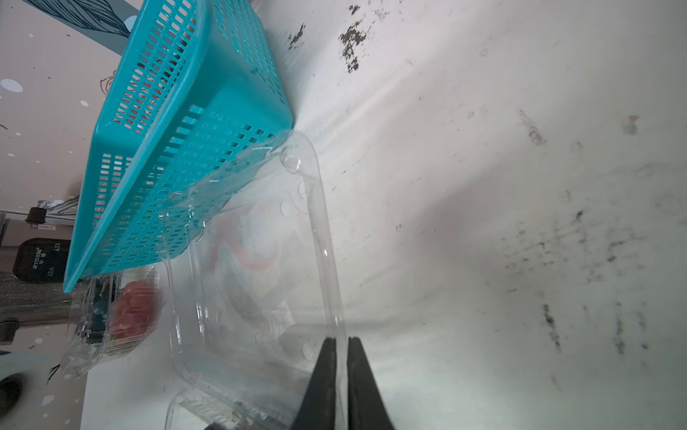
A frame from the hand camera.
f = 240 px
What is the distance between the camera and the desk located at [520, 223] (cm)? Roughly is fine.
12

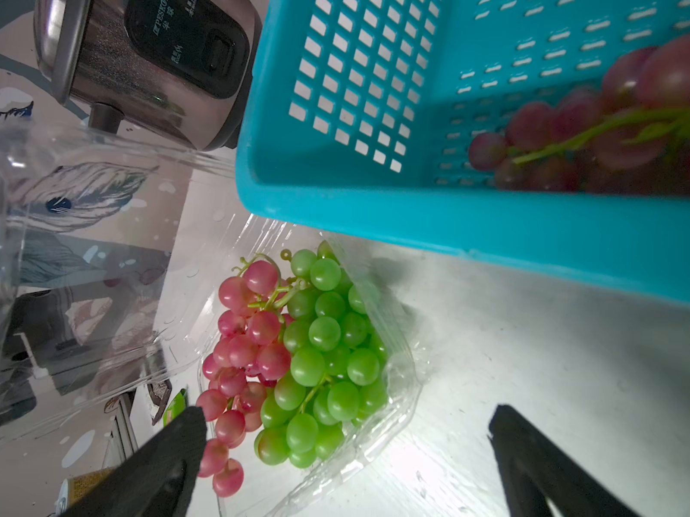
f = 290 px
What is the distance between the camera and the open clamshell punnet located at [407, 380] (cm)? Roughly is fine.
17

